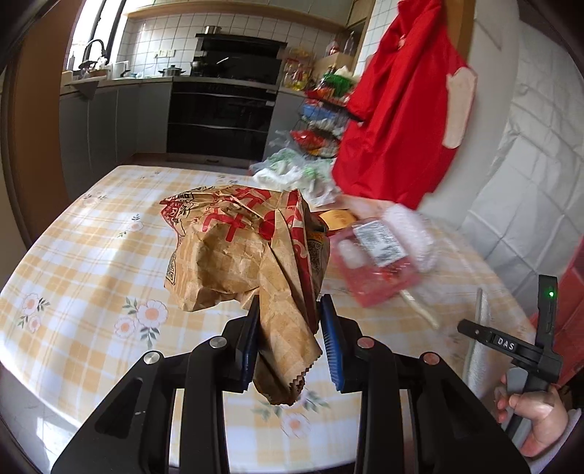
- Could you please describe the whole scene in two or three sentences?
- A black gripper reaches over a table with a pale floral covering, where a crumpled brown item with red markings is in front of its jaws. Behind it are a pinkish-red plastic item, some clear and white plastic, and a large red cloth-like item. A kitchen area with a sink, a tap and dark cabinets is in the background.
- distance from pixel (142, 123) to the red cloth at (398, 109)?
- 199.0 cm
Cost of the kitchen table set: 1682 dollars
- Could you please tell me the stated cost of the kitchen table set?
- The stated cost of the kitchen table set is 1682 dollars.
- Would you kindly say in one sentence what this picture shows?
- The picture shows a black gripper at a cluttered, floral-patterned table in a kitchen, with a crumpled brown item in front of it.
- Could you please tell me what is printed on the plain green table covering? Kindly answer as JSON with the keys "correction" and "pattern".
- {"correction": "The table covering is not plain green; it is a pale colour with a pattern.", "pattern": "flowers"}
